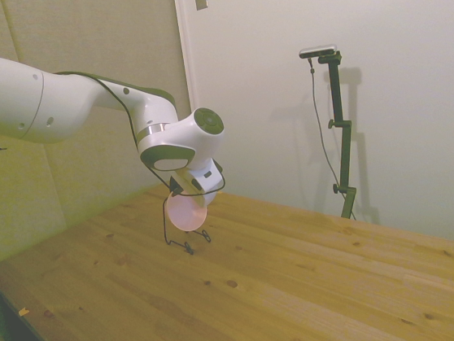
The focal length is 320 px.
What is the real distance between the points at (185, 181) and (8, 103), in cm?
45.0
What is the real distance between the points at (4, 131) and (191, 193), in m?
0.451
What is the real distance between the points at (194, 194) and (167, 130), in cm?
22.8
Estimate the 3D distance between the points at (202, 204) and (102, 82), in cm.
37.2
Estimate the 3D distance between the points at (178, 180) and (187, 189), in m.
0.034
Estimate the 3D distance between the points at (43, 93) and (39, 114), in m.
0.030
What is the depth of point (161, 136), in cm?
62.1
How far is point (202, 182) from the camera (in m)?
0.732
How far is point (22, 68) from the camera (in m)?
0.440
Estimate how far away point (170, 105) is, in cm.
68.3
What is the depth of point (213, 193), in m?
0.772
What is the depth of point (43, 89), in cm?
44.9
